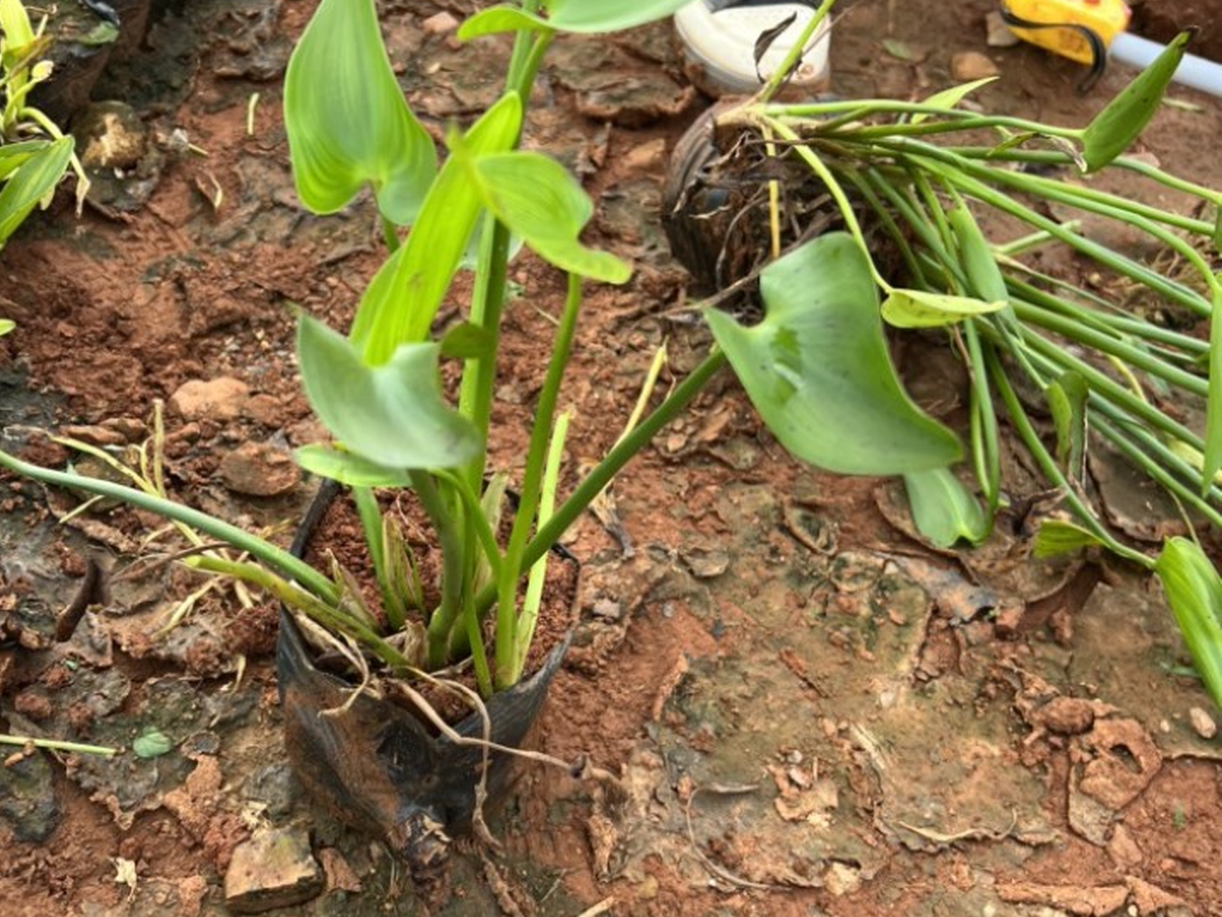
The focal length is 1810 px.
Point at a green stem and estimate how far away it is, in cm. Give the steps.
Pixel: (533, 477)
Endpoints: (504, 680), (572, 272)
Size in the image = √((572 - 504)² + (680 - 272)²) = 414 px
True size ≈ 15.6 cm
Depth = focal length · true size / size in the image = 1810 · 15.6 / 414 = 68.2 cm
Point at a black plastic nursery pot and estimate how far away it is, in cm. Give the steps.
Pixel: (398, 741)
Endpoints: (282, 629), (475, 815)
Size in the image = √((475 - 282)² + (815 - 629)²) = 268 px
True size ≈ 10.7 cm
Depth = focal length · true size / size in the image = 1810 · 10.7 / 268 = 72.3 cm
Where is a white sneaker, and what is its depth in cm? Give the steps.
Pixel: (755, 33)
Endpoints: (678, 36), (828, 28)
Size in the image = √((828 - 678)² + (36 - 28)²) = 150 px
True size ≈ 9.1 cm
Depth = focal length · true size / size in the image = 1810 · 9.1 / 150 = 109.8 cm
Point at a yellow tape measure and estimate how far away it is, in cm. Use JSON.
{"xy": [1067, 14], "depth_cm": 113.4}
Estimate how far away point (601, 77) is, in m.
1.139
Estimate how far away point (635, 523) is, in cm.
91.5
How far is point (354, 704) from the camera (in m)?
0.710
